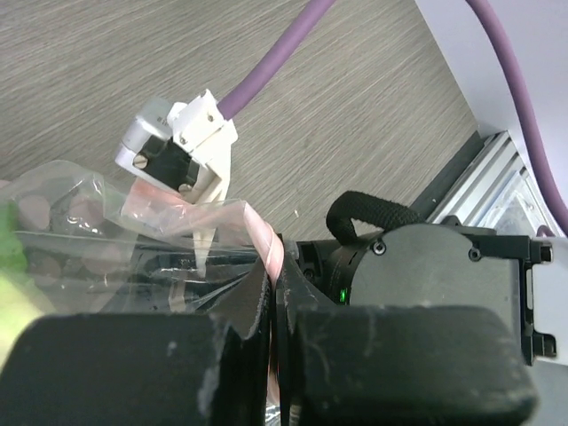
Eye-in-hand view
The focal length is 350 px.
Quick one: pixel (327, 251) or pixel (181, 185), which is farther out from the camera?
pixel (327, 251)
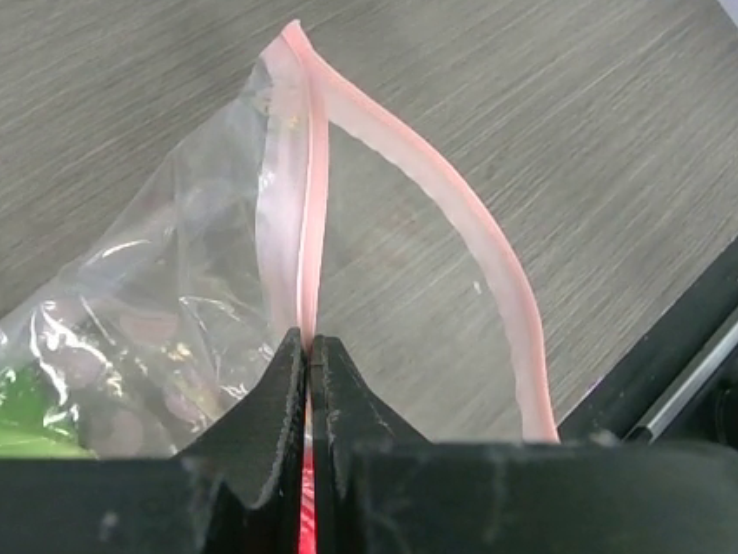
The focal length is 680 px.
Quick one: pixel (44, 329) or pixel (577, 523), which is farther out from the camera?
pixel (44, 329)
